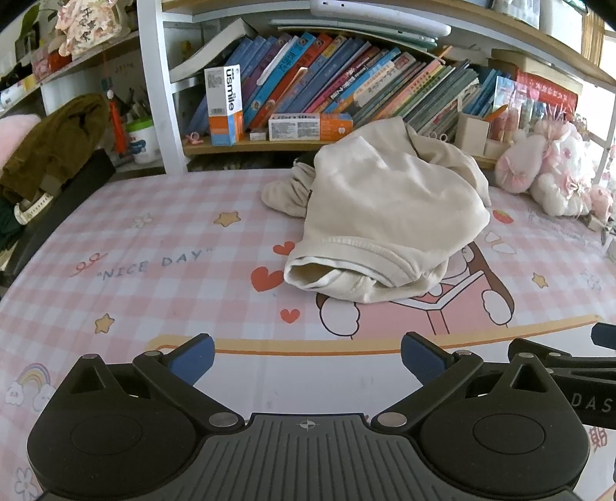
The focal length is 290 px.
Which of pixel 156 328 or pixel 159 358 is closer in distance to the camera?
pixel 159 358

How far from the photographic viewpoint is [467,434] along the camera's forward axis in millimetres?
49

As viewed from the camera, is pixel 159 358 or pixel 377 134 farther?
pixel 377 134

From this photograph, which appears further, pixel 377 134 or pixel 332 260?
pixel 377 134

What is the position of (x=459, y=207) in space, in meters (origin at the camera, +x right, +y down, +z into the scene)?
(0.157, -0.060, 0.265)

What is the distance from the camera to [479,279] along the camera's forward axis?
0.271 meters

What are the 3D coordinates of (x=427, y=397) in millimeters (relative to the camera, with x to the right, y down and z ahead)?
(32, 35, 67)

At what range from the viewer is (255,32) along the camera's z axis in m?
0.396

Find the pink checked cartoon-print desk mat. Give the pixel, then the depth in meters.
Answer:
(154,239), 0.332 meters

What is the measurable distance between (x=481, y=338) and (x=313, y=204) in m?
0.216

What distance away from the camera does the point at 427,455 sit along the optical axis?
46 millimetres

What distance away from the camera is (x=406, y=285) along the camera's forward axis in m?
0.263

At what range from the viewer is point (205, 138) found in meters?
0.496

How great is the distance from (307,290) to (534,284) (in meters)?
0.267

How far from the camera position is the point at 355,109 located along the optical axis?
1.589ft

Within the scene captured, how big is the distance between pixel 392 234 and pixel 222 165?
0.401 metres

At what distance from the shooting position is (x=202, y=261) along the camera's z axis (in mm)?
299

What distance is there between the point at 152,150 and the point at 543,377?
0.672 metres
